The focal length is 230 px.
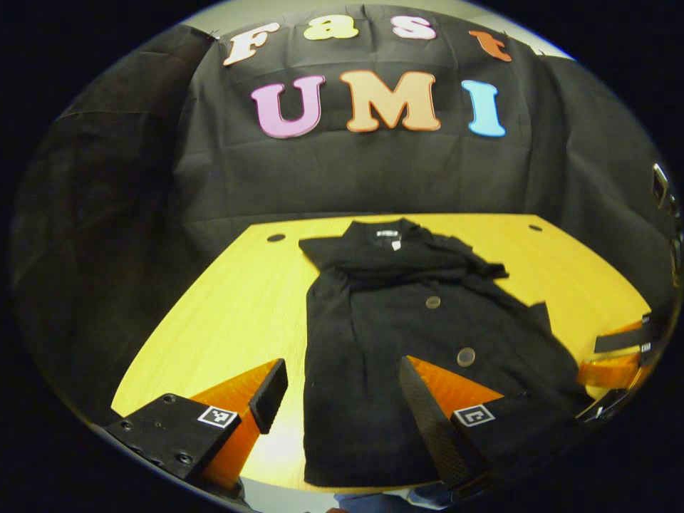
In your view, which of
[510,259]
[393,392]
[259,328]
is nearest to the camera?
[393,392]

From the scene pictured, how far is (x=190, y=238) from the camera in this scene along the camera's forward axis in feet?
2.69

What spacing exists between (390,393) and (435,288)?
0.19 meters

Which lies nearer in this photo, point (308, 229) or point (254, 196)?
point (308, 229)

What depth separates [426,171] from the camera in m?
0.69

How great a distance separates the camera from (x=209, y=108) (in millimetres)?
593

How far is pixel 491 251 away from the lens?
407 millimetres

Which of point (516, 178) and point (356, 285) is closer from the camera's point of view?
point (356, 285)

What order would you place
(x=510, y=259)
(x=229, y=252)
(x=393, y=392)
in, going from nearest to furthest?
(x=393, y=392) → (x=510, y=259) → (x=229, y=252)

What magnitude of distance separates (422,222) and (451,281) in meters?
0.33

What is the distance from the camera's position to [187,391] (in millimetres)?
175

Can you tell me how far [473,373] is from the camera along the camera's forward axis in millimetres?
172

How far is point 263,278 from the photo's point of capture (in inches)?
15.94

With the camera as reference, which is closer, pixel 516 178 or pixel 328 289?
pixel 328 289

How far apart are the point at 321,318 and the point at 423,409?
0.22 metres

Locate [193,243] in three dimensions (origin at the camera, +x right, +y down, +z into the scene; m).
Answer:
(-0.649, -0.067, 0.831)

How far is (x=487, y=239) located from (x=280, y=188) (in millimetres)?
693

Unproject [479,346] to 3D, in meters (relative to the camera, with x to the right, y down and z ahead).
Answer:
(0.156, 0.116, 0.203)

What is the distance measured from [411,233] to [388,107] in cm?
54.0

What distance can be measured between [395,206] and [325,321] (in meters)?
0.60

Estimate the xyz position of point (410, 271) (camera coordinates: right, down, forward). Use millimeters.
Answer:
(100, 26, 321)

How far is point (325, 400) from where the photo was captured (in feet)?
0.57

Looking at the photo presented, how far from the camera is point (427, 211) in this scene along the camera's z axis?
2.477ft
